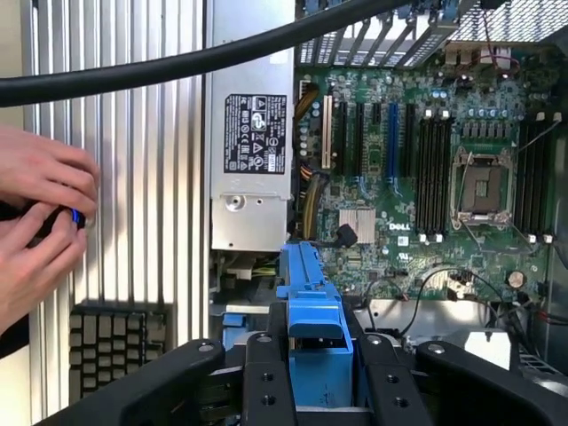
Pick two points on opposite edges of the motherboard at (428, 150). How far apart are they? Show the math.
Physical span ≈ 29.3 cm
Edge pixels: (428, 65), (428, 297)
Span in pixels = 297 - 65 = 232 px
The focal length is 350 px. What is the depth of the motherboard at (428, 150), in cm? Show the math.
Distance from the camera = focal length * physical span / span in pixels = 350 * 29.3 / 232 = 44.2 cm
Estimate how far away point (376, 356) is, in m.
0.099
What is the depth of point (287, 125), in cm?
28.7
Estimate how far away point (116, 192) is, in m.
0.464
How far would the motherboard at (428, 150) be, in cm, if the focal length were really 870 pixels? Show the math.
Distance from the camera = focal length * physical span / span in pixels = 870 * 29.3 / 232 = 109.9 cm
